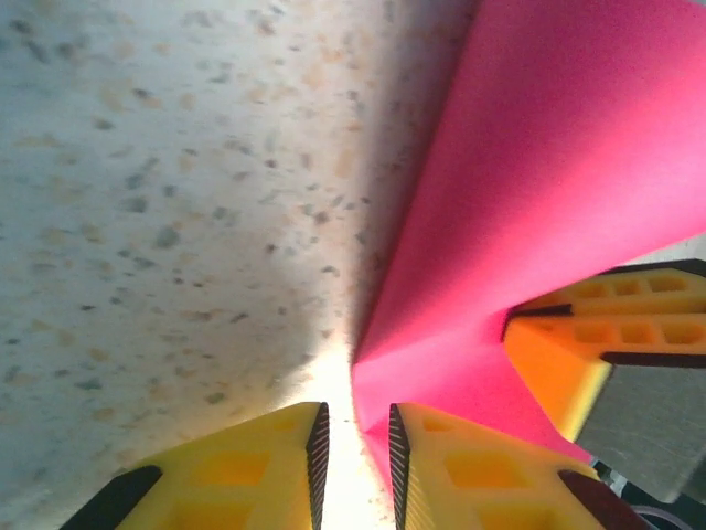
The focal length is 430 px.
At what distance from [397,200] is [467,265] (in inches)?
0.87

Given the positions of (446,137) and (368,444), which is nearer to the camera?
(446,137)

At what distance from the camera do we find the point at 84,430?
69 millimetres

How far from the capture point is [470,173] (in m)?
0.092

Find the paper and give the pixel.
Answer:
(530, 199)

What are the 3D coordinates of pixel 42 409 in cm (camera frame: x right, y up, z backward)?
(-4.6, -2.2, -6.3)

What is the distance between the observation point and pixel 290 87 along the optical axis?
6.9 cm

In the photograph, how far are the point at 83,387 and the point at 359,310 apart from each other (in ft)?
0.187

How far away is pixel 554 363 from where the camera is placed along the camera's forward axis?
0.451 ft

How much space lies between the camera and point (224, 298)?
0.252ft

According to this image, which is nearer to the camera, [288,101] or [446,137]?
[288,101]

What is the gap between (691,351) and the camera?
11.8cm

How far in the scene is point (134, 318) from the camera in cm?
6.7

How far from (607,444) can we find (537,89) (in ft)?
0.373

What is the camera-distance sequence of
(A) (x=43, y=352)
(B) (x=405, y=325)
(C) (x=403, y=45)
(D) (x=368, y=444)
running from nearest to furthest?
(A) (x=43, y=352) < (C) (x=403, y=45) < (B) (x=405, y=325) < (D) (x=368, y=444)

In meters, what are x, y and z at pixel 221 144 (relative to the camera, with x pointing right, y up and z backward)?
(-0.020, 0.018, -0.066)

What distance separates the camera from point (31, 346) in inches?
2.33
